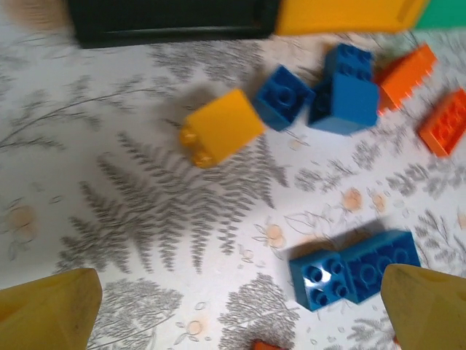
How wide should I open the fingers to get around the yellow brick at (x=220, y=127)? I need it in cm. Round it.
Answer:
3 cm
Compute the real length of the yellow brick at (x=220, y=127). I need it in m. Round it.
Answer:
0.05 m
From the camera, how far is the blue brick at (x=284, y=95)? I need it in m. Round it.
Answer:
0.19 m
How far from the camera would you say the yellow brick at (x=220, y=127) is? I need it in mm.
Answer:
165 mm
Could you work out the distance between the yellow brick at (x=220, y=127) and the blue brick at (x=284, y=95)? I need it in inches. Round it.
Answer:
2 in
